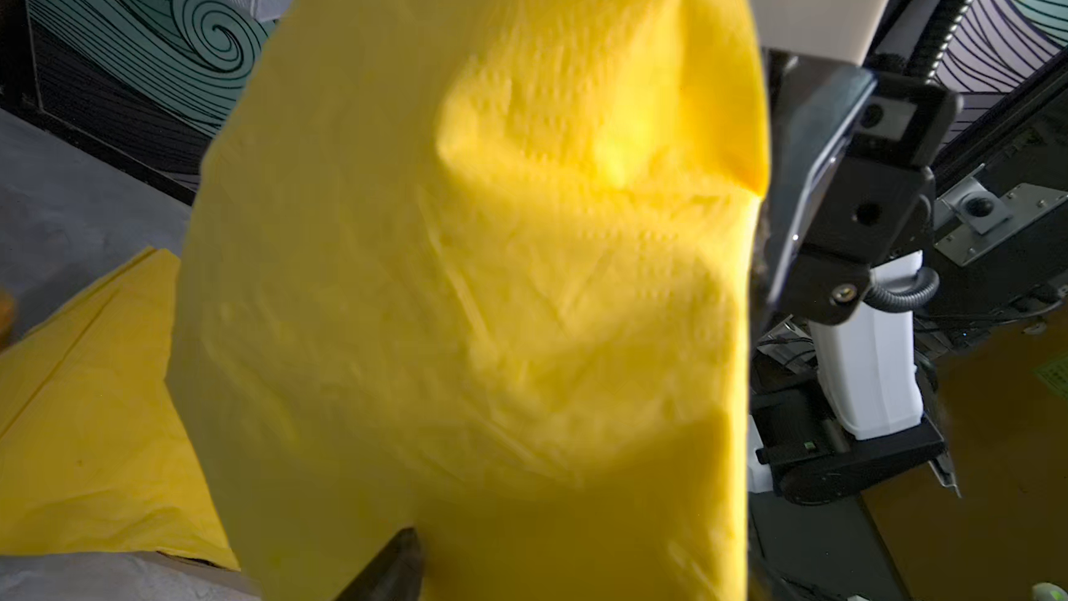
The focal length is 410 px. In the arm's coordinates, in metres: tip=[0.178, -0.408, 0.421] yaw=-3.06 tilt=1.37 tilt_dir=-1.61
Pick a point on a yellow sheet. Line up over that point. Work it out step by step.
Yellow sheet: pixel (93, 474)
Spot straight below the gripper: (562, 546)
Error right in the image ≈ -0.205 m
Error up in the image ≈ 0.127 m
Image right, in the arm's axes = (cos(yaw), sin(yaw)) = (cos(-3.06), sin(-3.06)) = (-0.997, -0.082)
Image up, in the arm's axes = (-sin(yaw), cos(yaw)) = (0.082, -0.997)
Move = error right · image right + error up · image up = -0.205 · (-0.997, -0.082) + 0.127 · (0.082, -0.997) = (0.215, -0.110) m
New position = tip + move = (0.178, -0.408) + (0.215, -0.110) = (0.393, -0.518) m
Length of the move = √(0.215² + (-0.110)²) = 0.242 m
Lined up already (within 0.02 m)? 0.242 ≥ 0.02, so no
